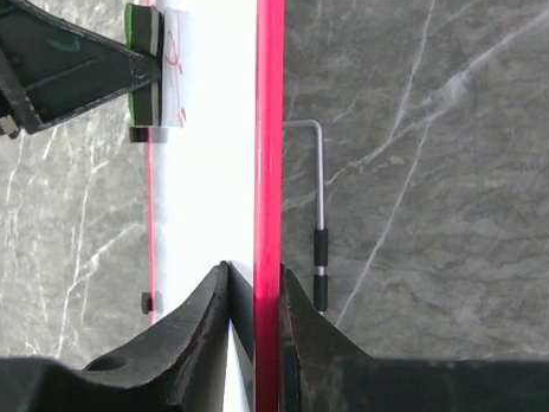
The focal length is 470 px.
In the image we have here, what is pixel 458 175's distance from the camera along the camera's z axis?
28.2 centimetres

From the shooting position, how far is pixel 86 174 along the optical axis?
471 mm

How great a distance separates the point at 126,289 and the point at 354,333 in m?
0.24

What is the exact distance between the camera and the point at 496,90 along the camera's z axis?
0.27 metres

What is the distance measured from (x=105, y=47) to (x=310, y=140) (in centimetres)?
14.5

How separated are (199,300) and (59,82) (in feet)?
0.67

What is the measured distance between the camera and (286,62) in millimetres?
334

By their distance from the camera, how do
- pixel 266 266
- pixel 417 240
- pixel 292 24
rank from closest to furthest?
pixel 266 266 < pixel 417 240 < pixel 292 24

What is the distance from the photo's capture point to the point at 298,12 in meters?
0.32

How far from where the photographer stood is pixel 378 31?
0.30 meters

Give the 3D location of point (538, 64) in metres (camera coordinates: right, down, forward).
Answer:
(0.143, -0.077, 0.253)

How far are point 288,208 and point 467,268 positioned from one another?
0.13 metres

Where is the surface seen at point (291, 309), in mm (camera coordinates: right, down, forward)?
(4, 23, 104)

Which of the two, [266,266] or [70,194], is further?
[70,194]

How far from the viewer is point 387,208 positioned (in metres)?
0.31

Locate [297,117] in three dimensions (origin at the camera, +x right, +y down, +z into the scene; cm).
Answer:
(1.6, -6.3, 33.5)

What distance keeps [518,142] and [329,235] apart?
134mm

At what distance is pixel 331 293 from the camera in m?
0.34

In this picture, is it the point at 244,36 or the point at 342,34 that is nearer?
the point at 244,36

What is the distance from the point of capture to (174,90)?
25.7 cm

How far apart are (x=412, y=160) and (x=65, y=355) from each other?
18.15 inches

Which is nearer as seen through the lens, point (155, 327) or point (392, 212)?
point (155, 327)

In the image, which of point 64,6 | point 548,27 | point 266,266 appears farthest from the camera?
point 64,6
